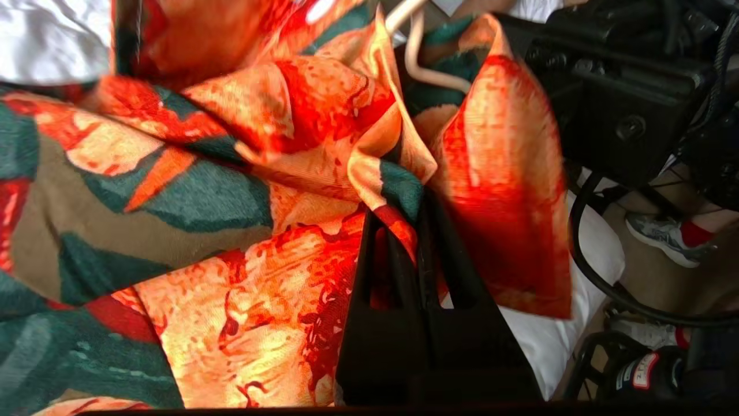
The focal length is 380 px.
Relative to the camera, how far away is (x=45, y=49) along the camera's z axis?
1.543ft

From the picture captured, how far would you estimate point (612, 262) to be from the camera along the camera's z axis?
620 mm

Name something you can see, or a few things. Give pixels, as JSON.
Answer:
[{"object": "shirt", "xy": [242, 190]}]

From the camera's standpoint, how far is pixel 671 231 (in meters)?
0.921

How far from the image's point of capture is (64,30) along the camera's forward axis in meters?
0.492

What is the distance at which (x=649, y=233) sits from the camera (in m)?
0.929

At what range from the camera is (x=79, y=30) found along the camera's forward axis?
498 millimetres

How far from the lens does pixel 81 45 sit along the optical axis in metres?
0.487

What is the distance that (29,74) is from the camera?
1.473 ft
